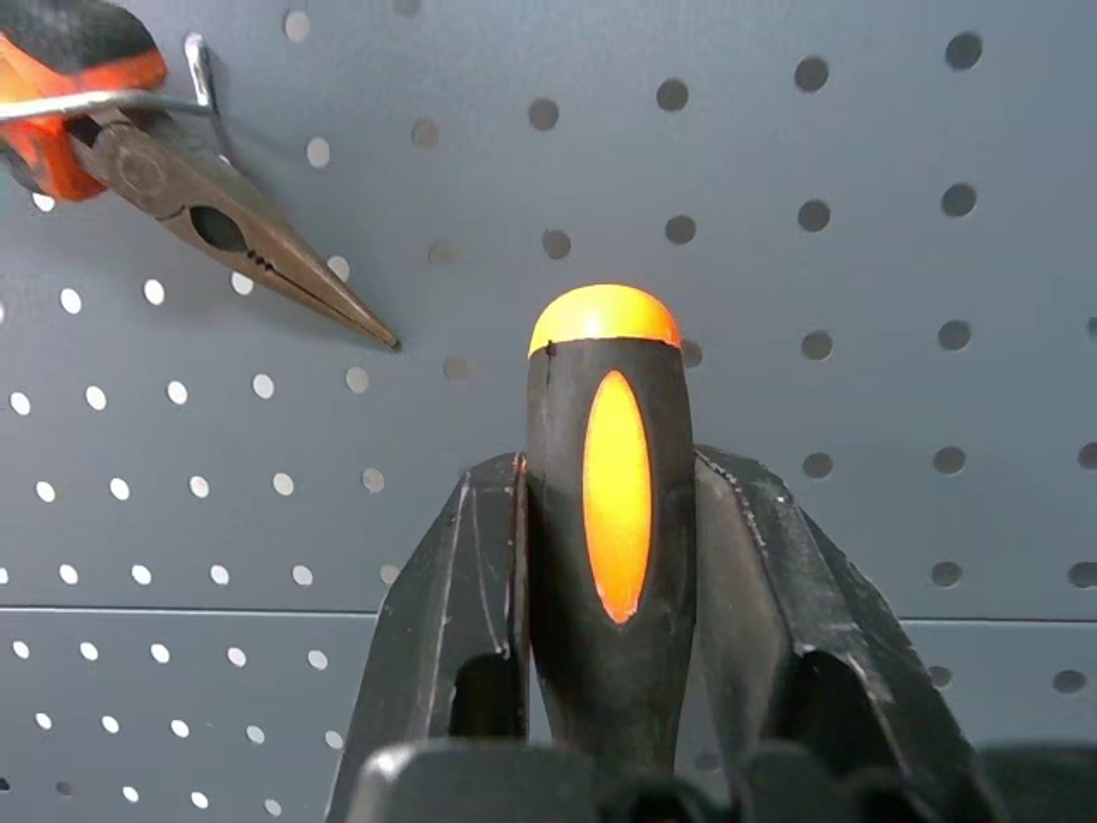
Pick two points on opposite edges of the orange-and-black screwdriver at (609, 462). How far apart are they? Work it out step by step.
True size ≈ 6.7 cm
Opposite edges: (604, 285), (618, 772)
Size in the image = √((618 − 604)² + (772 − 285)²) = 487 px
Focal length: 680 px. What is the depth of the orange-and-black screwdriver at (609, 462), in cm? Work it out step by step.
Distance = focal length × true size ÷ size in the image = 680 × 6.7 ÷ 487 = 9.4 cm
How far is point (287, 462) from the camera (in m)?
0.162
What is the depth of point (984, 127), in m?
0.122
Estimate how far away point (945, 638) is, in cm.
15.2
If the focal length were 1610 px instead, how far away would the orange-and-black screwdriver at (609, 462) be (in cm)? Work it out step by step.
Distance = focal length × true size ÷ size in the image = 1610 × 6.7 ÷ 487 = 22.1 cm
